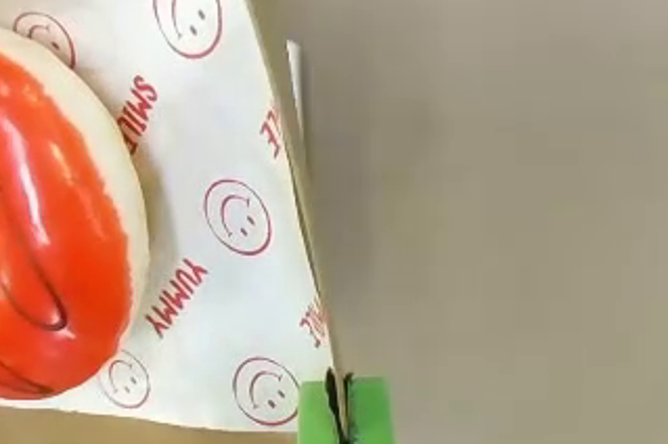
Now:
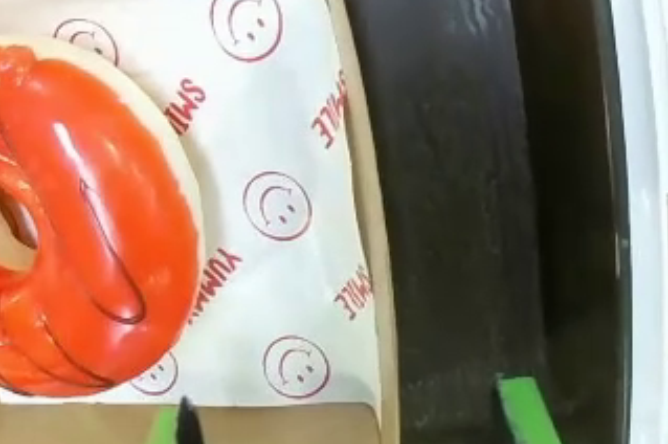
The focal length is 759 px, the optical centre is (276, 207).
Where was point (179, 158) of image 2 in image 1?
moved
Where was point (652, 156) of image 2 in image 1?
out of view
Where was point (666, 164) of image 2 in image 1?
out of view
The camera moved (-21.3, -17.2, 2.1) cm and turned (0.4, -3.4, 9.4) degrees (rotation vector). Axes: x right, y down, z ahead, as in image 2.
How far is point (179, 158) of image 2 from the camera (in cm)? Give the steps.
Match in image 1: it moved, so can't triangulate
Estimated depth ≈ 15.9 cm
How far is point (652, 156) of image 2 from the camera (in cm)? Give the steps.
Match in image 1: out of view, so can't triangulate
Estimated depth ≈ 35.3 cm
